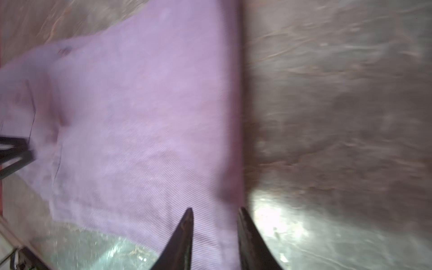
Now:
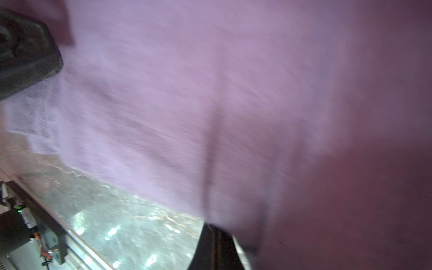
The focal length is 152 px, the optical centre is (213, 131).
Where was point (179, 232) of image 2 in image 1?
[146, 260]
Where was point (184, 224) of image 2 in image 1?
[148, 253]
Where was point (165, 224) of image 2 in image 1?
[137, 256]
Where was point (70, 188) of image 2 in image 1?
[74, 242]
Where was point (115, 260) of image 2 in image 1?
out of view
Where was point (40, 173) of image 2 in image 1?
[51, 234]
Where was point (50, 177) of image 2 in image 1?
[59, 236]
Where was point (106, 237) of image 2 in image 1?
out of view
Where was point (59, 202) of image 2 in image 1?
[63, 258]
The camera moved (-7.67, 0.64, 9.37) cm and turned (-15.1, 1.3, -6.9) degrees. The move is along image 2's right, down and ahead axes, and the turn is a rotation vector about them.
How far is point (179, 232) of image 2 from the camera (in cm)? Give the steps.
Match in image 1: (146, 260)
Lens distortion: small, but non-square pixels can throw off triangulation
Estimated depth: about 13.1 cm
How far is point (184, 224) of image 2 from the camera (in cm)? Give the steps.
Match in image 1: (148, 253)
Lens distortion: small, but non-square pixels can throw off triangulation
Estimated depth: about 12.6 cm
